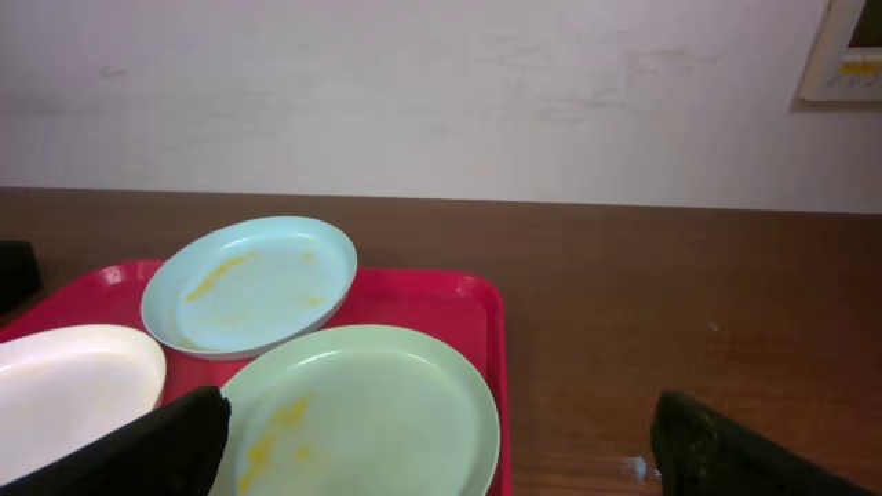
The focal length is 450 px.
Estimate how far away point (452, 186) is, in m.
0.624
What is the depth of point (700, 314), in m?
0.396
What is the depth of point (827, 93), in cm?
50.3
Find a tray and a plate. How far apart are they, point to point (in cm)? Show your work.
Tray: at (438, 302), depth: about 41.6 cm
Plate: at (250, 288), depth: about 42.4 cm
Gap in the image plane: about 18.0 cm
Depth gap = 42.4 - 41.6 = 0.8 cm
Straight-line distance = sqrt(gap in the image plane^2 + depth gap^2) = sqrt(18.0^2 + 0.8^2) = 18.0 cm
